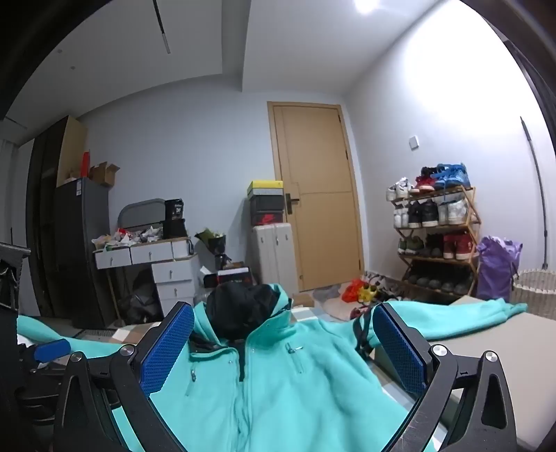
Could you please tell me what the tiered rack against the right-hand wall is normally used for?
It is normally used for storing and organising shoes.
distance from the point at [307, 167] to the point seen at [240, 313]?
176.8 cm
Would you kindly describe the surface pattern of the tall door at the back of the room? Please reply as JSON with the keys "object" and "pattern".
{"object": "door", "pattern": "plain with rectangular panels"}
Let me know how far beyond the point seen at [240, 313] the point at [255, 245] sits along the viewing direction.
106.8 cm
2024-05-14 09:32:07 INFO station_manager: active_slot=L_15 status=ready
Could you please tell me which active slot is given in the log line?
The active slot given in the log line is L_15.
How far into the scene is the point at [307, 167], counting from the camera?
197.9 cm
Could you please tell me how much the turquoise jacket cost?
Sorry, the photo can't show its price.
